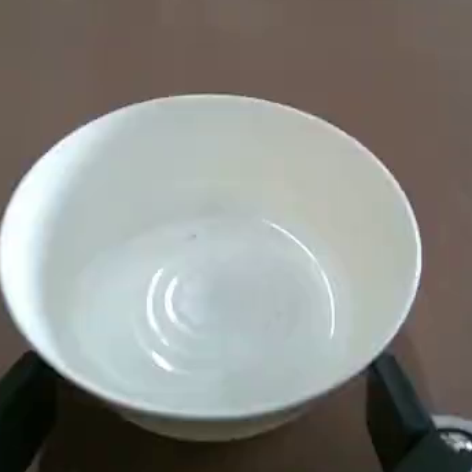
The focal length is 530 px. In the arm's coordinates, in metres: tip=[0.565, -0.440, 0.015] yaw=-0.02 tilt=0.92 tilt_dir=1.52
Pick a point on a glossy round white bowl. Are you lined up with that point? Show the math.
Glossy round white bowl: pixel (210, 262)
Spot straight below the gripper: (214, 376)
Gap right in the image ≈ -0.003 m
Gap up in the image ≈ 0.041 m
Image right, in the arm's axes = (cos(yaw), sin(yaw)) = (cos(-0.02), sin(-0.02)) = (1.000, -0.020)
Image up, in the arm's axes = (-sin(yaw), cos(yaw)) = (0.020, 1.000)
Move = gap right × image right + gap up × image up = -0.003 × (1.000, -0.020) + 0.041 × (0.020, 1.000) = (-0.002, 0.041) m
New position = tip + move = (0.565, -0.440) + (-0.002, 0.041) = (0.563, -0.399) m
Distance to move = √((-0.002)² + 0.041²) = 0.041 m
Lined up (within 0.02 m)? 0.041 ≥ 0.02, so no
